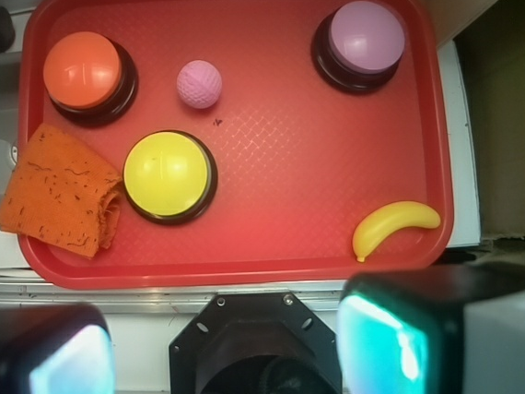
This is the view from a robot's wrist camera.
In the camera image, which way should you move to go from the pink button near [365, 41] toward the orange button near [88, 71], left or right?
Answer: Left
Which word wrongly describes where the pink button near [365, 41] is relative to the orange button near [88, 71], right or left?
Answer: Left
